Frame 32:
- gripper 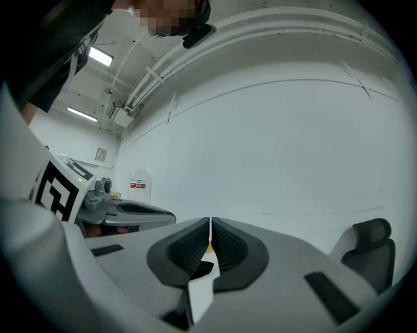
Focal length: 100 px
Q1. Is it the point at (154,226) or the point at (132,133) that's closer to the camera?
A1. The point at (154,226)

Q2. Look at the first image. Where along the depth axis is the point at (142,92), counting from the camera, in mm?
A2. 1532 millimetres

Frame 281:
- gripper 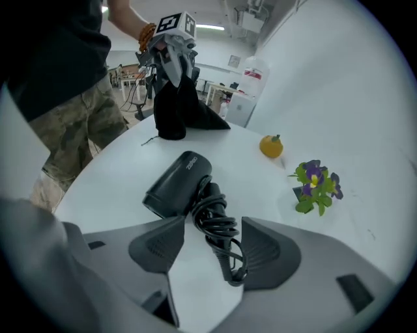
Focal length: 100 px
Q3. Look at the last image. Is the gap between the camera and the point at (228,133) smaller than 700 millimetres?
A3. Yes

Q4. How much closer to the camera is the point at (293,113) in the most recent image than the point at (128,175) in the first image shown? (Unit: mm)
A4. 700 millimetres

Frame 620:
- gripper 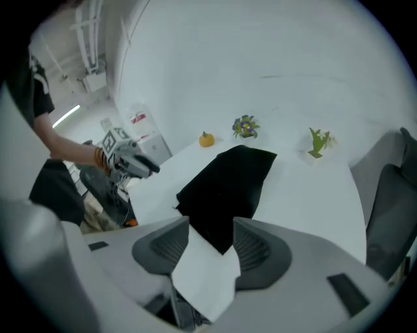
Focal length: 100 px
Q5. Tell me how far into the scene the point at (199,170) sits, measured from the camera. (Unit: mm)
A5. 428 millimetres

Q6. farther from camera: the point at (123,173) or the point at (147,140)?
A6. The point at (147,140)

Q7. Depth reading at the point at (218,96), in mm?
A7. 458 millimetres

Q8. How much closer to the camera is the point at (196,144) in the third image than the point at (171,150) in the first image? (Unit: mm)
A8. 456 millimetres

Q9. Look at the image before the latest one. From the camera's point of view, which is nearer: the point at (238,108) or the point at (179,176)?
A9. The point at (179,176)

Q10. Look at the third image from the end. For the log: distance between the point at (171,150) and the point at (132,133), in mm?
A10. 2440 millimetres

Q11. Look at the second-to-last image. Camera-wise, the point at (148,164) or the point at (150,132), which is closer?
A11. The point at (148,164)

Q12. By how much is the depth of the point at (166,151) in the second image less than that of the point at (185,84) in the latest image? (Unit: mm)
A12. 273 millimetres

